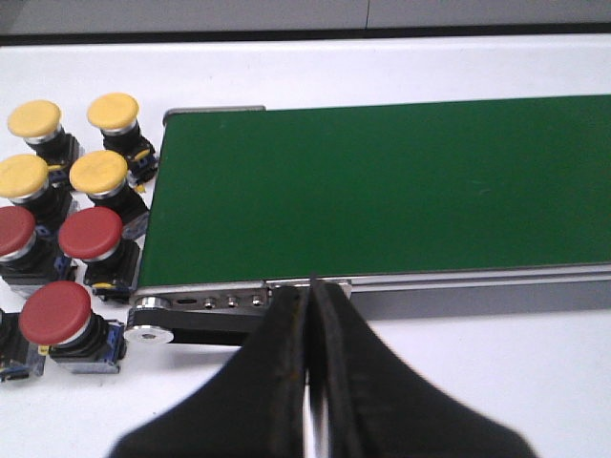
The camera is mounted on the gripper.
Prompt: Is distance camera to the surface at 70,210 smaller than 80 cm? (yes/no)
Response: yes

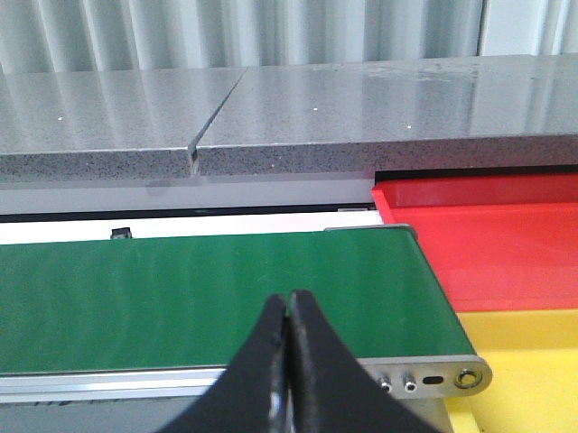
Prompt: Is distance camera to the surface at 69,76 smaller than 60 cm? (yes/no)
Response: no

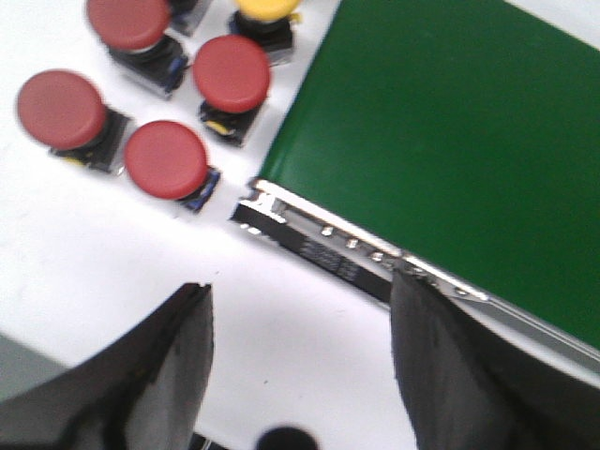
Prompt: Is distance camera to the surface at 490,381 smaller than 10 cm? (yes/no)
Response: yes

